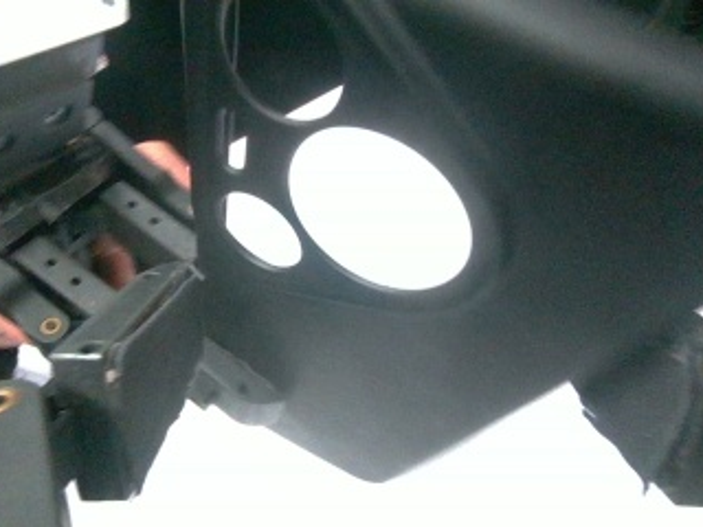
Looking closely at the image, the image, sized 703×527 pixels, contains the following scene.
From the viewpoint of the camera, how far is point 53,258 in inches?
5.97

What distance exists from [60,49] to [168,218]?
6.1cm

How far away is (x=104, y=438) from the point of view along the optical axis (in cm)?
7.1

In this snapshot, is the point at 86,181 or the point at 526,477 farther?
the point at 526,477

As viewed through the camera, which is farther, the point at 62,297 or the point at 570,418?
the point at 570,418

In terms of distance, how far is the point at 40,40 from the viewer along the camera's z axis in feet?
0.378

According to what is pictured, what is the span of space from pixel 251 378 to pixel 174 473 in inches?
6.22

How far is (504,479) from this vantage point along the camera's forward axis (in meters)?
0.235

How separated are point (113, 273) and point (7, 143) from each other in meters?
0.067

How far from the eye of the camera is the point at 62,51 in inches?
5.17

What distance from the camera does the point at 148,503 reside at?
0.258m

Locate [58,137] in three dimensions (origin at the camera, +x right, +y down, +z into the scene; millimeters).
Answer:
(-99, -43, 156)

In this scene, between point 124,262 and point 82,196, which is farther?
point 124,262

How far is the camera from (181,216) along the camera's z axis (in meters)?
0.172

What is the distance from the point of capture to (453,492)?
0.769 feet

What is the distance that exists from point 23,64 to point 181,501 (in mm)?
225

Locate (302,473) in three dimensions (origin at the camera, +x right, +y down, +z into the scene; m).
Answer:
(-0.027, 0.112, 0.254)
